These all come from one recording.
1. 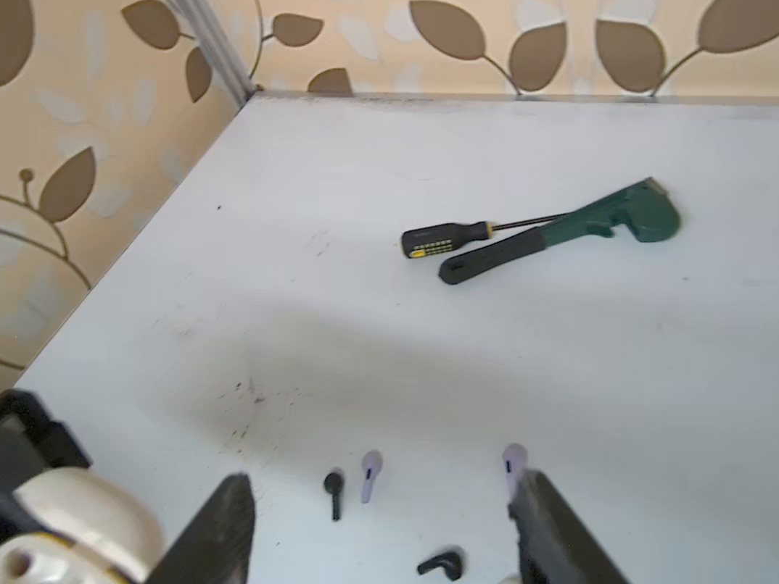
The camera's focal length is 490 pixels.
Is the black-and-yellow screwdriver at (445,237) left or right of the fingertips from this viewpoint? Right.
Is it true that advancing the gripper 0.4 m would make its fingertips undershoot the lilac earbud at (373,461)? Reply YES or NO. NO.
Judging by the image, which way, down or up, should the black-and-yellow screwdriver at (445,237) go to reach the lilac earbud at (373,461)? Down.
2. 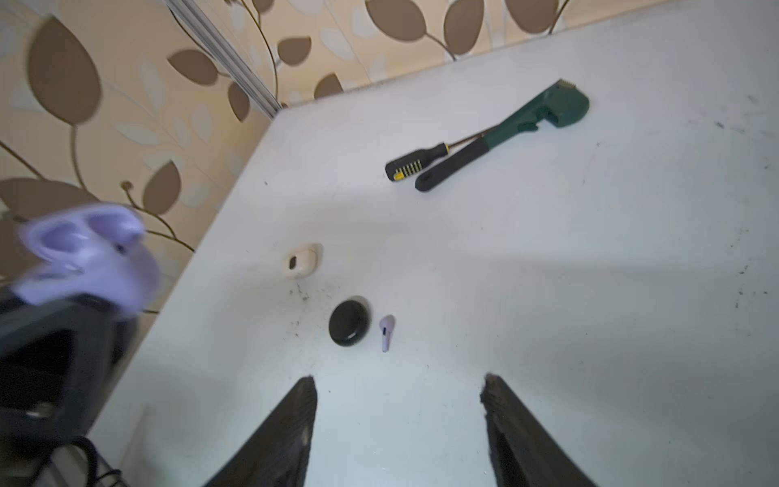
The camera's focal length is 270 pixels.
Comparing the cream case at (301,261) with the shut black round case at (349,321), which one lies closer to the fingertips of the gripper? The shut black round case.
